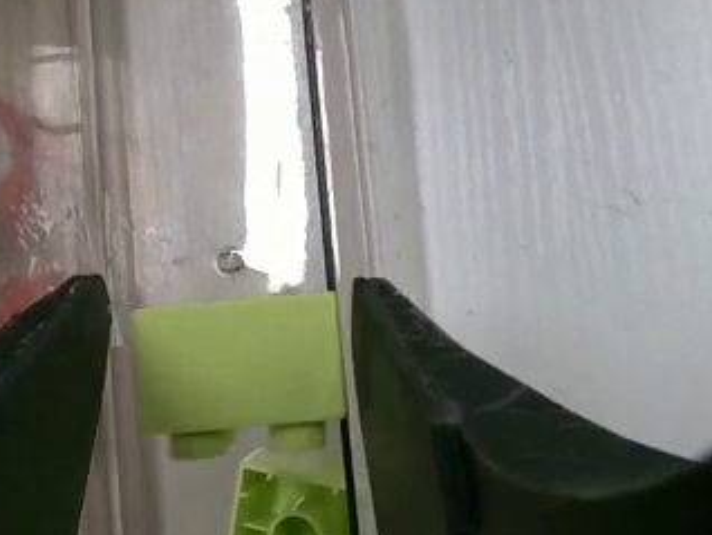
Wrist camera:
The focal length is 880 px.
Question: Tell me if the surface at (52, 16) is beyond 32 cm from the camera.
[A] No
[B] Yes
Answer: A

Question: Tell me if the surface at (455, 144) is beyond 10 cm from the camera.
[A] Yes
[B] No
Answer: A

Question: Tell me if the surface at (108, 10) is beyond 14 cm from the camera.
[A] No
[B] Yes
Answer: B

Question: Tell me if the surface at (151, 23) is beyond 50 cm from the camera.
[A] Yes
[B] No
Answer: B

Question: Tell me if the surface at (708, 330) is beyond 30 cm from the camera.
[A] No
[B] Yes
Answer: A

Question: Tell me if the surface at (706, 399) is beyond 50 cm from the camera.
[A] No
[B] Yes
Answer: A

